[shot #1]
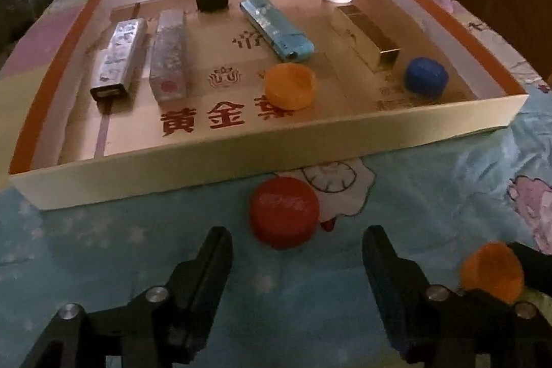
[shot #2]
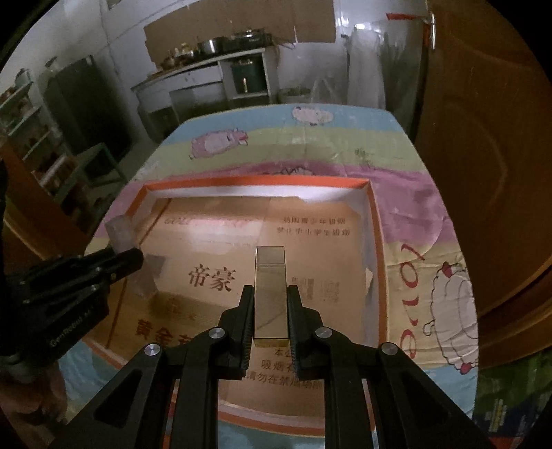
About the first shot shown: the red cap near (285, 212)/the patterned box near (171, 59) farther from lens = The patterned box
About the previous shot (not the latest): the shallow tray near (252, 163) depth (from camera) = 0.14 meters
